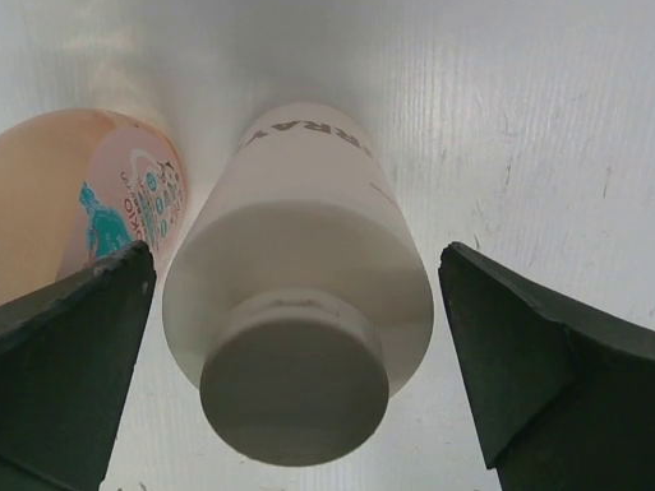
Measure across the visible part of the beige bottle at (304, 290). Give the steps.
Real size ≈ 6.6 cm
Edge pixels: (193, 227), (422, 358)
Size in pixels = √((422 - 193)² + (358 - 227)²) = 264 px
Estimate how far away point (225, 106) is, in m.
0.230
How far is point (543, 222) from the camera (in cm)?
24.5
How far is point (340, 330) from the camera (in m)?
0.096
